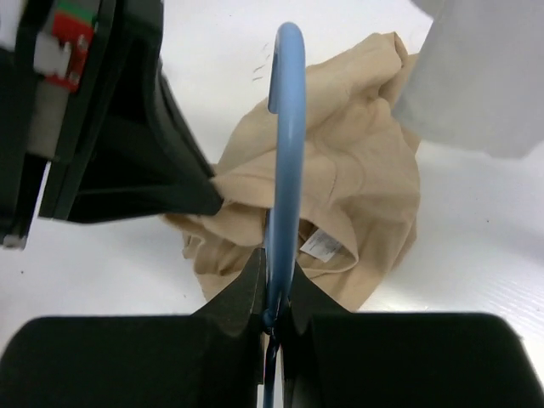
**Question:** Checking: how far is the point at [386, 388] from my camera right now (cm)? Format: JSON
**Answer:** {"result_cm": 3.0}

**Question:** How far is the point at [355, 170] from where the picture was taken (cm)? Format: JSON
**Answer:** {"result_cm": 24.9}

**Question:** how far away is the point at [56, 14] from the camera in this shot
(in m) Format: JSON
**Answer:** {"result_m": 0.075}

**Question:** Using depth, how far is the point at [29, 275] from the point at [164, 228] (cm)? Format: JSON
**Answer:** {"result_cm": 18.8}

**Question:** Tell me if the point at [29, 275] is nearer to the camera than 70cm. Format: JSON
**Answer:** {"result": true}

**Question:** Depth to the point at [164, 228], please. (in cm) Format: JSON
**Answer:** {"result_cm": 38.9}

